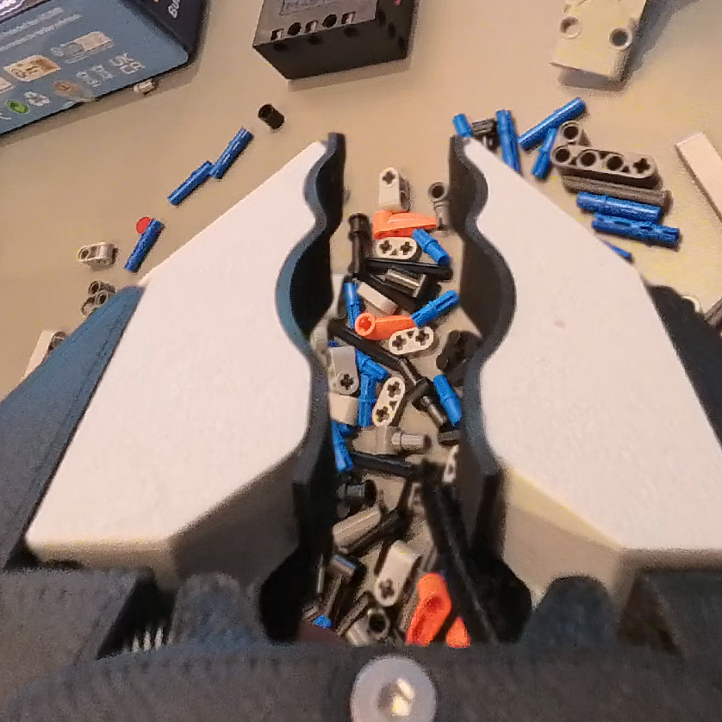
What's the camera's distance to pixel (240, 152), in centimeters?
28.0 cm.

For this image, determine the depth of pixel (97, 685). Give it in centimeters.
I'd estimate 5.7 cm.

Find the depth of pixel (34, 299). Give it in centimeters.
Close to 32.4 cm.

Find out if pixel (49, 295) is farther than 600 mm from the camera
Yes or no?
no

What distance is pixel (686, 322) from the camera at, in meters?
That's 0.086 m.

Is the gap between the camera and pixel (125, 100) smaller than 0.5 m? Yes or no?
yes

